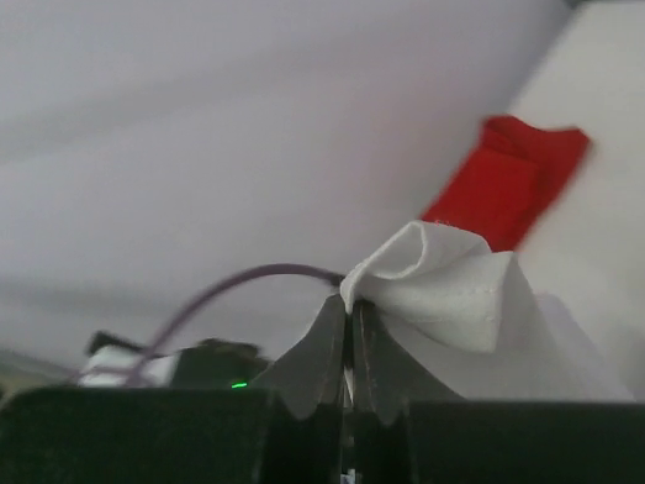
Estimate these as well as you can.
- How far is the spot at x=236, y=248 from me, looking through this camera (millimeters)? Tell me briefly.
- The spot at x=236, y=248 is at a depth of 836 mm.
- I want to know how far the spot at x=400, y=27 is from the camera. Use millimeters. Answer in a sentence.
- In this image, the depth of the spot at x=400, y=27 is roughly 772 mm.
- Find the depth of the spot at x=596, y=272. Use millimeters. Answer in a sentence.
- The distance between the lens and the spot at x=596, y=272 is 516 mm.
- How far do you reckon the spot at x=400, y=27 is from the spot at x=292, y=90 (millimeters)? Answer in a sentence.
- Taking depth into account, the spot at x=400, y=27 and the spot at x=292, y=90 are 202 mm apart.
- What is the depth value of the spot at x=292, y=90 (millimeters)? Answer in a sentence.
- Seen from the camera, the spot at x=292, y=90 lies at a depth of 759 mm.
- How far back from the lens is the spot at x=101, y=27 (millimeters)? Answer in a sentence.
- The distance between the camera and the spot at x=101, y=27 comes out to 649 mm.
